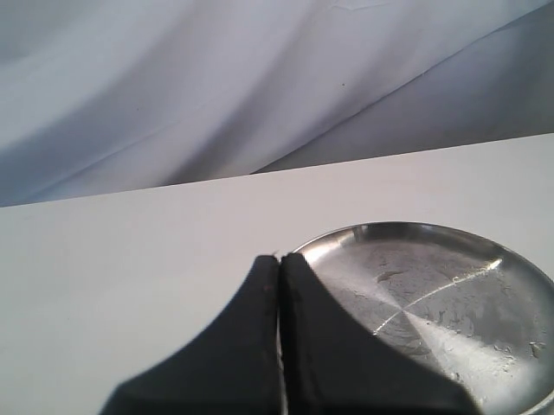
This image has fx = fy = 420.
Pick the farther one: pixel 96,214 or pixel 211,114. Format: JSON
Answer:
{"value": "pixel 211,114"}
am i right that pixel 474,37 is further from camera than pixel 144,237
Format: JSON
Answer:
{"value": true}
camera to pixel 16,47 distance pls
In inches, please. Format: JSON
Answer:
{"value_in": 28.2}
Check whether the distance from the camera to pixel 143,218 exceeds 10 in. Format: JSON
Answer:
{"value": true}
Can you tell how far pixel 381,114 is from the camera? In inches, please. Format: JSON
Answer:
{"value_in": 36.8}
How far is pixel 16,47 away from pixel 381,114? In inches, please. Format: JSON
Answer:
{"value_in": 27.6}
